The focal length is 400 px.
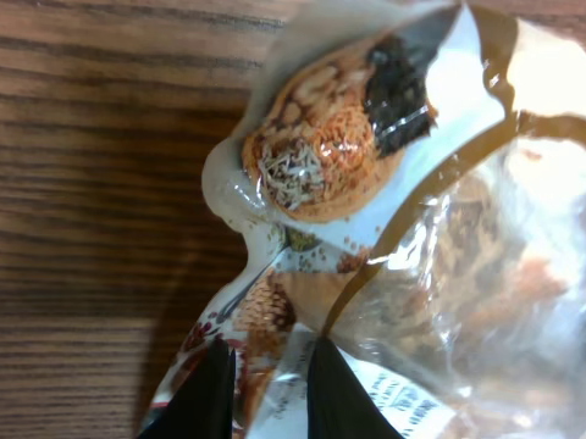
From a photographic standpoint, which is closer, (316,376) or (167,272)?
(316,376)

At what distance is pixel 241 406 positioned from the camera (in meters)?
0.094

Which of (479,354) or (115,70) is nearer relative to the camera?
(115,70)

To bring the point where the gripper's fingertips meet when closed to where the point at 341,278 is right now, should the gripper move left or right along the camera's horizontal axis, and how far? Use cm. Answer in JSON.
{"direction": "right", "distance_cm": 1.8}

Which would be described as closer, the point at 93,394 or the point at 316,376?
the point at 316,376

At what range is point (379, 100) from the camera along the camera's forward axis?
85 mm

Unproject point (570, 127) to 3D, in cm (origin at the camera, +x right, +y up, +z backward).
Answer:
(7.1, 2.4, -10.6)

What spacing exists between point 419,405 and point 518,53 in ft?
0.317

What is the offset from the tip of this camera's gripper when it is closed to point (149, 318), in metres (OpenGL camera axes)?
(-0.032, 0.007, -0.010)

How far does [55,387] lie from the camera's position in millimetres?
104

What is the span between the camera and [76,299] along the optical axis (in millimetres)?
99

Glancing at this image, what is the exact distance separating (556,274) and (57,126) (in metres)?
0.141

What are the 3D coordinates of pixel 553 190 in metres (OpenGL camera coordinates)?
(0.069, 0.008, -0.110)

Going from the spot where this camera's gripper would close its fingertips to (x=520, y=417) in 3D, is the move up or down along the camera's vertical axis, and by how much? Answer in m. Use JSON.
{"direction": "down", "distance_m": 0.031}

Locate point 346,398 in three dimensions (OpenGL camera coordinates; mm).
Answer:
(9, -30, -67)

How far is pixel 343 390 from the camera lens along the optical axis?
2.76 inches

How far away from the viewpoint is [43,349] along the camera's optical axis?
0.331 feet

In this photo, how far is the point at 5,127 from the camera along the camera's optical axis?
0.087 meters

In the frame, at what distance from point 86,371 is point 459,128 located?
115 millimetres

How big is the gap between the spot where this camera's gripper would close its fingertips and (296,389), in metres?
0.010

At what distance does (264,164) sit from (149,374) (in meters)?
0.070

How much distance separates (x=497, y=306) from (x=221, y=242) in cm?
8.1

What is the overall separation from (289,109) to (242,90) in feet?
0.065

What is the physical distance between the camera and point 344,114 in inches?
3.27

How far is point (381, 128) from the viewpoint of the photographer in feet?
0.283
